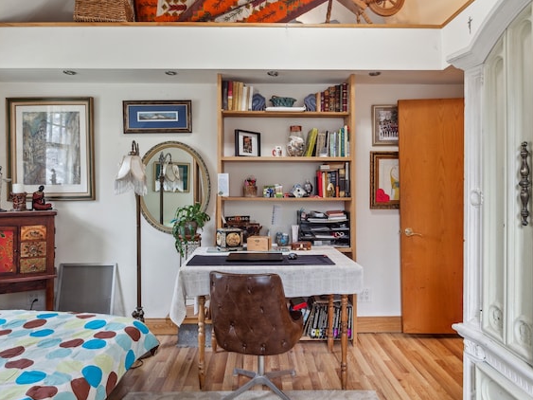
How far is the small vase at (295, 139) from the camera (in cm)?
296.5
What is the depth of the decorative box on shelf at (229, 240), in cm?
271.7
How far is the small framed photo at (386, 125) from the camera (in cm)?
313.5
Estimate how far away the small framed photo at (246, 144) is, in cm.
299.6
